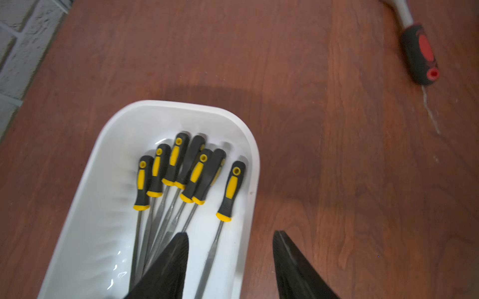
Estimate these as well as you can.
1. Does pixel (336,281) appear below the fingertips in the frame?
yes
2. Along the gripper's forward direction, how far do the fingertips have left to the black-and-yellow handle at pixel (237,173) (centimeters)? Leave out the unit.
8.6
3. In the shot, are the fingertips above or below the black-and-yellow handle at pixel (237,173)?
below
